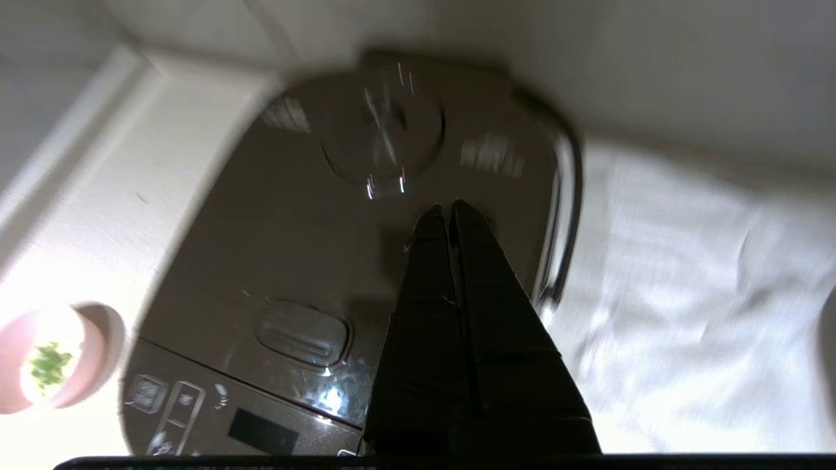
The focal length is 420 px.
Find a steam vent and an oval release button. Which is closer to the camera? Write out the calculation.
Steam vent: pixel (385, 130), depth ≈ 28.7 cm
Oval release button: pixel (304, 333), depth ≈ 24.6 cm
Depths: 24.6 < 28.7
Closer: oval release button
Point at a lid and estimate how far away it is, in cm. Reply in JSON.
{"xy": [294, 228], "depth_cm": 27.3}
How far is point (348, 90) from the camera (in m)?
0.307
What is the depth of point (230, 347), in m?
0.250
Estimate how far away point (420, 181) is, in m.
0.270
